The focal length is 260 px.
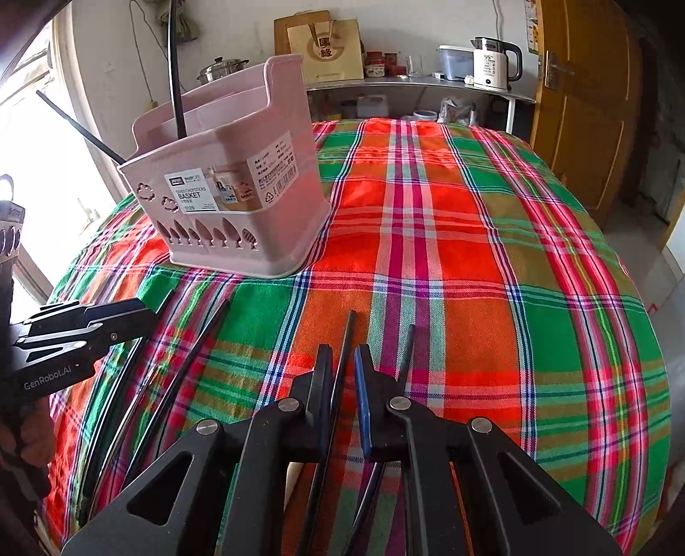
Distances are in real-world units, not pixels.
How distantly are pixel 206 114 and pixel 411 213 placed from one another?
7.01 inches

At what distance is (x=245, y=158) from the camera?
11.8 cm

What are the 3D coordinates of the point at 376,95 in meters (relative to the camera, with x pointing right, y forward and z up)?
(0.183, 1.056, 0.960)

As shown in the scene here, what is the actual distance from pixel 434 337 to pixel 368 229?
10.0cm

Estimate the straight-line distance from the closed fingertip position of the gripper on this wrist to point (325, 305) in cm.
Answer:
4.0

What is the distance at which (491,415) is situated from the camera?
0.102 metres

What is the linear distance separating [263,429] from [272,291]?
0.116 metres

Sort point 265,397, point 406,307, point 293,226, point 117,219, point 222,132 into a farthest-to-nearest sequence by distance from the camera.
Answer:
point 117,219, point 293,226, point 406,307, point 265,397, point 222,132

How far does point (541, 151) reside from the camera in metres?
0.804

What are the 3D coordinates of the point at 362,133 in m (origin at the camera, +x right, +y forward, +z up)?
(0.034, 0.355, 0.236)

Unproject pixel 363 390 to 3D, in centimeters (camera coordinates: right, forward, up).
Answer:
(0.8, 8.7, -3.6)

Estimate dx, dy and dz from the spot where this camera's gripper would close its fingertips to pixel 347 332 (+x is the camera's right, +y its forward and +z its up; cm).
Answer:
(0.3, 1.3, 1.2)

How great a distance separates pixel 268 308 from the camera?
6.44 inches

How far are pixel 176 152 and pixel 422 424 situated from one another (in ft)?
0.572

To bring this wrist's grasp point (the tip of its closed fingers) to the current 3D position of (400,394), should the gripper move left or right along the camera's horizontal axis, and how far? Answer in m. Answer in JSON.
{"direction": "right", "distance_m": 0.020}

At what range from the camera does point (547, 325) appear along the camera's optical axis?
0.406 feet

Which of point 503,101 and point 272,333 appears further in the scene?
point 503,101

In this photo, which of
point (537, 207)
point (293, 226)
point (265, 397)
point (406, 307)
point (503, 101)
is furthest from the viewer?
point (503, 101)

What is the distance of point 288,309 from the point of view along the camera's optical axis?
16.1 cm

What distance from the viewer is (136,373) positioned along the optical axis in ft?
0.465

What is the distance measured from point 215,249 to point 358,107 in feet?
4.261

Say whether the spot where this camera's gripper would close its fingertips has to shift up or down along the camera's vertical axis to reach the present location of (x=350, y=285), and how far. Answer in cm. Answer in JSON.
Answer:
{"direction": "up", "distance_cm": 3.7}

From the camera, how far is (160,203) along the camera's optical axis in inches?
6.21

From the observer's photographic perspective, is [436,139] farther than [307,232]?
Yes

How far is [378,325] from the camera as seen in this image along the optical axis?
0.144m

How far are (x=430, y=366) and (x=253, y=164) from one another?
0.457 feet

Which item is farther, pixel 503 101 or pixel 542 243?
pixel 503 101
